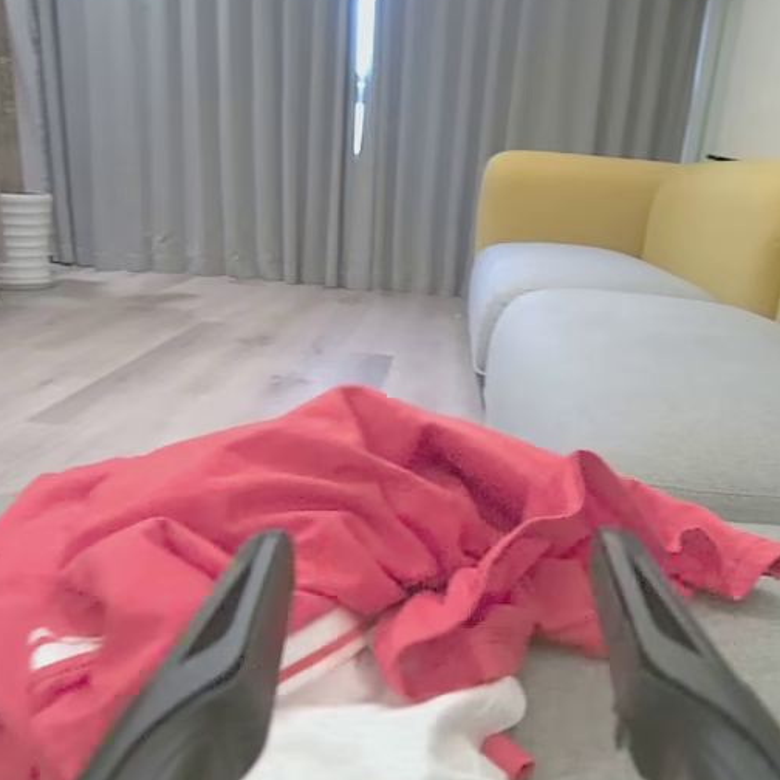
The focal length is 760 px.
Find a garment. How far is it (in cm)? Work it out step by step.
Pixel: (440, 519)
Edges: (271, 422), (354, 680)
Size in the image = sqrt((354 - 271)**2 + (680 - 422)**2) = 271 px
True size ~ 9.6 cm
Distance = focal length * true size / size in the image = 760 * 9.6 / 271 = 26.9 cm
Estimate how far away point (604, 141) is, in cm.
341.4
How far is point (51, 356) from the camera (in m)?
2.12
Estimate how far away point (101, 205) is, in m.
3.57
